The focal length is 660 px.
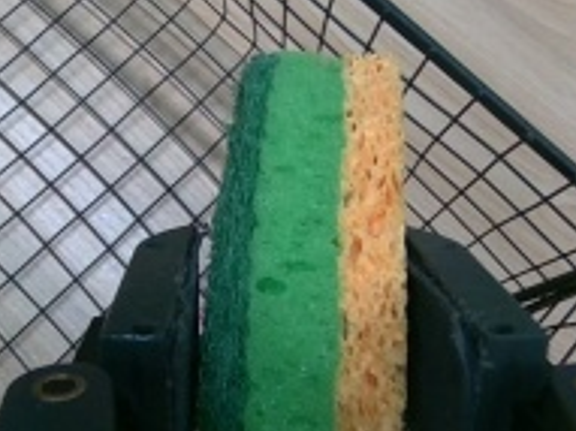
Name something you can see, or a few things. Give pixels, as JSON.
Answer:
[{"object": "sponge", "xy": [297, 161]}]

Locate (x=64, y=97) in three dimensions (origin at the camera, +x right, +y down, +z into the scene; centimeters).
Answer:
(-6.9, -3.6, 19.9)

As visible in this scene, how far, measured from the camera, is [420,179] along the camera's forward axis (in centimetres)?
20.4

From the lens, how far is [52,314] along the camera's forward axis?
0.18 metres

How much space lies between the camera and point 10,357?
0.569 feet

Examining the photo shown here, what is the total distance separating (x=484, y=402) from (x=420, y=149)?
0.480 feet

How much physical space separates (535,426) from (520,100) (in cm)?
17.0

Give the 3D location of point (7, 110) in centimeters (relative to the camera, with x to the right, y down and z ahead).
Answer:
(-8.6, -3.2, 19.5)

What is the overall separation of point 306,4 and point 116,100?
70 millimetres

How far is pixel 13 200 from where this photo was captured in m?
0.19

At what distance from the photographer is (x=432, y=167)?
19.9 centimetres

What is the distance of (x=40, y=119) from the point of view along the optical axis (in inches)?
7.66

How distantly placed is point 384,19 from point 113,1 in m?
0.11

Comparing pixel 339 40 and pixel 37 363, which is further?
pixel 339 40

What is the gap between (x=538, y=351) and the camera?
2.73 inches

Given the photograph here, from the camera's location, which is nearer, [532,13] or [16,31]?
[16,31]

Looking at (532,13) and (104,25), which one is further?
(532,13)

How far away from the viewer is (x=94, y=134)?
0.645 ft
